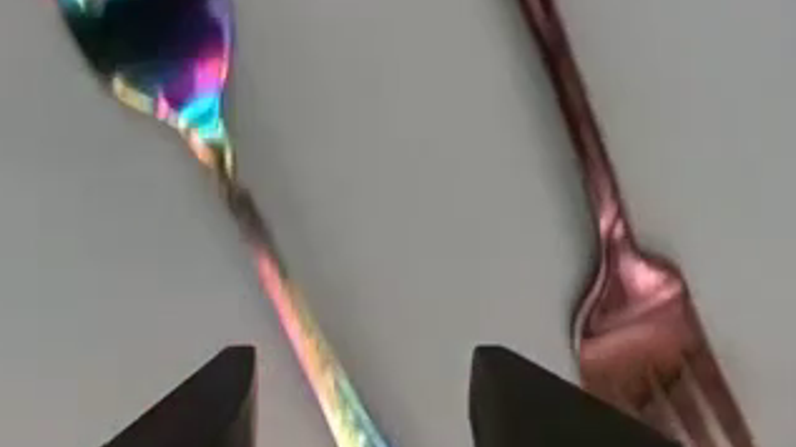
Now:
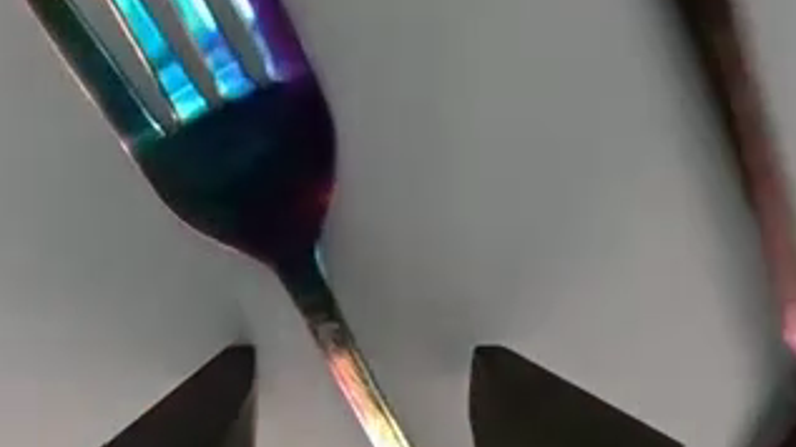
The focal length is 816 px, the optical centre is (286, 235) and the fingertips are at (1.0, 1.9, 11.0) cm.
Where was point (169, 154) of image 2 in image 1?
[99, 32]
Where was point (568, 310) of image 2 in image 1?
[422, 178]
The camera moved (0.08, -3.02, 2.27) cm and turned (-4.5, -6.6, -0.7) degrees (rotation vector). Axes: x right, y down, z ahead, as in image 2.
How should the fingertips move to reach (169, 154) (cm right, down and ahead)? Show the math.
Match in image 1: (99, 32)
Lens distortion: small
Corrected for the turn = (99, 32) rotated by (4.5, 6.6, 0.7) degrees = (196, -35)
Shift in y = -35 - 154 = -189 px
Pixels from centre = -35 - 235 = -270 px
Depth = (focal length × move down - pixels from centre × move ahead) / shift = (816 × (-3.02) - (-270) × 2.27) / (-189) = (-2464.32 - (-612.9)) / (-189) = -1851.42 / (-189) = 9.8 cm
Right of the camera = (x - centre x) × depth / focal length = (169 - 286) × 9.8 / 816 = -1.4 cm
Down from the camera = (y - centre y) × depth / focal length = (154 - 235) × 9.8 / 816 = -1.0 cm
From the fingertips = (right, down, depth) - fingertips = (-1.4, -1.0, 9.8) - (1.0, 1.9, 11.0) = (-2.4, -2.9, -1.2) cm
Between the fingers? no
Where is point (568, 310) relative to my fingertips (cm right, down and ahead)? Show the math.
Match in image 1: (422, 178)
Lens distortion: small
Corrected for the turn = (422, 178) rotated by (4.5, 6.6, 0.7) degrees = (524, 113)
Shift in y = 113 - 310 = -197 px
Pixels from centre = 113 - 235 = -122 px
Depth = (focal length × move down - pixels from centre × move ahead) / shift = (816 × (-3.02) - (-122) × 2.27) / (-197) = (-2464.32 - (-276.94)) / (-197) = -2187.38 / (-197) = 11.1 cm
Right of the camera = (x - centre x) × depth / focal length = (568 - 286) × 11.1 / 816 = 3.8 cm
Down from the camera = (y - centre y) × depth / focal length = (310 - 235) × 11.1 / 816 = 1.0 cm
From the fingertips = (right, down, depth) - fingertips = (3.8, 1.0, 11.1) - (1.0, 1.9, 11.0) = (2.8, -0.9, 0.1) cm
Between the fingers? maybe
